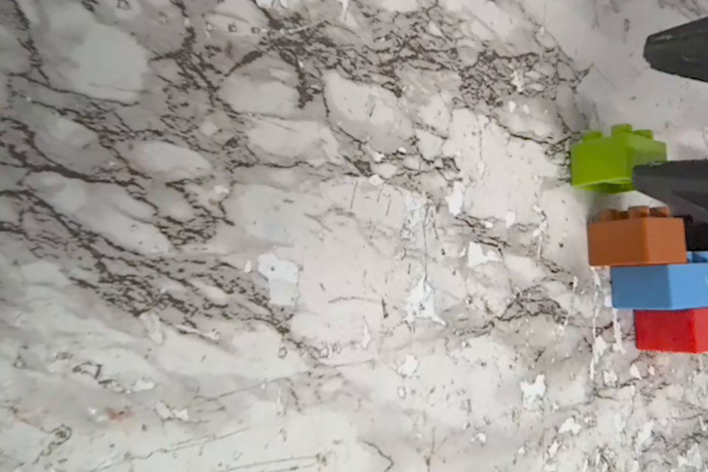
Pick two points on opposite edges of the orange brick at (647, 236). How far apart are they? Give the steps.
Physical size ≈ 4.3 cm
Opposite edges: (587, 240), (684, 234)
Apparent size = √((684 - 587)² + (240 - 234)²) = 97 px
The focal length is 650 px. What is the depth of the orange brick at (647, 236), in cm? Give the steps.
Depth = focal length × physical size / apparent size = 650 × 4.3 / 97 = 28.8 cm
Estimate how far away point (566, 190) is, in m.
0.304
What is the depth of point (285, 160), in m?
0.221
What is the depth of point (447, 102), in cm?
26.7
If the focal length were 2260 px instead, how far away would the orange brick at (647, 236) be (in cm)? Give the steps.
Depth = focal length × physical size / apparent size = 2260 × 4.3 / 97 = 100.2 cm
